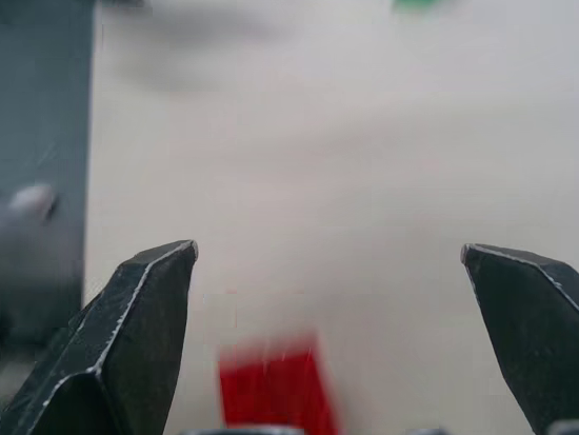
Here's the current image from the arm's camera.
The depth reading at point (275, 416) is 12.0 centimetres.
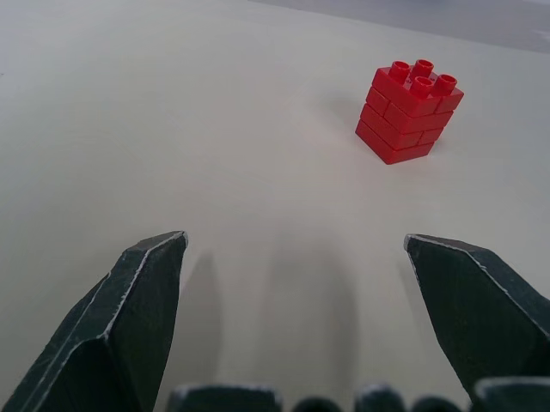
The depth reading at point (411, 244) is 9.8 centimetres.
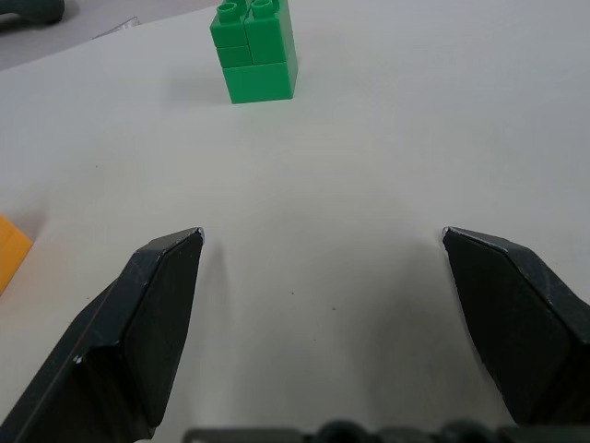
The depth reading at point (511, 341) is 7.0 centimetres.
